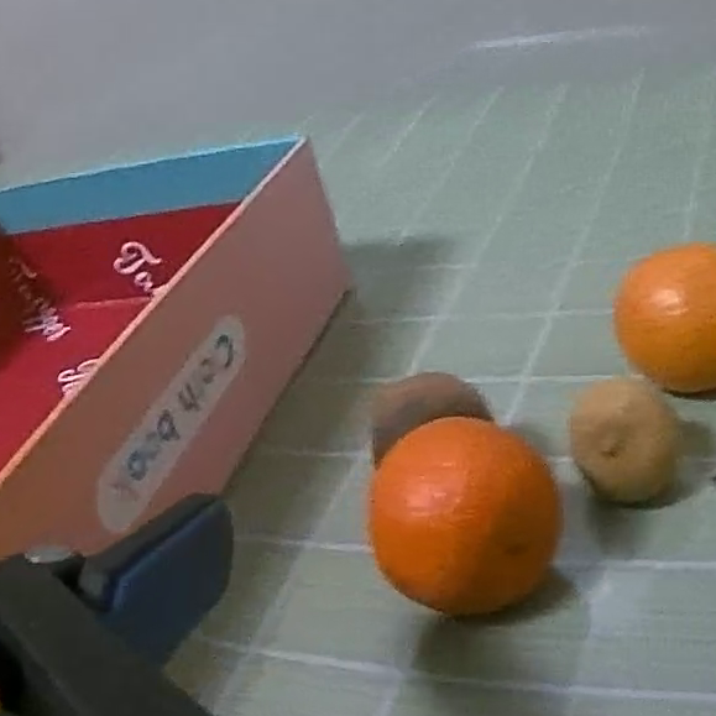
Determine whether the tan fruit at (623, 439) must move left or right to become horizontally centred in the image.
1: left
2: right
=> 1
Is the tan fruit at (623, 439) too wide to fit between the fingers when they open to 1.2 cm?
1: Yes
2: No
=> 1
